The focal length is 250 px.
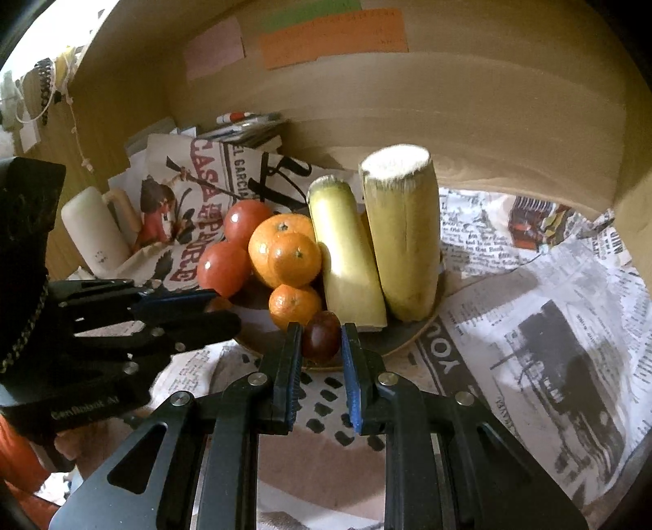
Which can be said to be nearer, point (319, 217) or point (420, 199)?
point (420, 199)

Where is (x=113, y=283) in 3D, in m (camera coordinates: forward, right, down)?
(0.130, -0.142, 0.009)

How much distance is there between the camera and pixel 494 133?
0.213 m

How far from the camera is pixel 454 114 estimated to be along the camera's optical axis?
8.87 inches

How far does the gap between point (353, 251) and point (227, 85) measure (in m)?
0.374

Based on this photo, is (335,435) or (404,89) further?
(404,89)

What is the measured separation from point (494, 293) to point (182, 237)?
38.7 cm

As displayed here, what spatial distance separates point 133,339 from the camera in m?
0.086

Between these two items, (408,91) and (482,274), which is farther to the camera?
(408,91)

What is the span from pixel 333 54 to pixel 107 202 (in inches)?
15.49

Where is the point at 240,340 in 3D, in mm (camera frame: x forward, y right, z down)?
(164, -54, 48)

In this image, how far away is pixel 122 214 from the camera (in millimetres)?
315

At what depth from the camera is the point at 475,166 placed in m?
0.254

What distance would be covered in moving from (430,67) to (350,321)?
29.1 centimetres

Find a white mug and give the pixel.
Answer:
[95, 233]

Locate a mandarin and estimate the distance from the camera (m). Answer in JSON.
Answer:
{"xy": [294, 305], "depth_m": 0.161}

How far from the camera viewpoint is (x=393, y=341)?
14.7cm

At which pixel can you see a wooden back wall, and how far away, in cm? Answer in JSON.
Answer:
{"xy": [408, 114], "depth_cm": 25.4}

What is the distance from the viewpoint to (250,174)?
0.946 feet

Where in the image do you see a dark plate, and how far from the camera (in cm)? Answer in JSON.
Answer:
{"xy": [401, 340], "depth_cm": 14.5}

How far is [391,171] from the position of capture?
0.096m
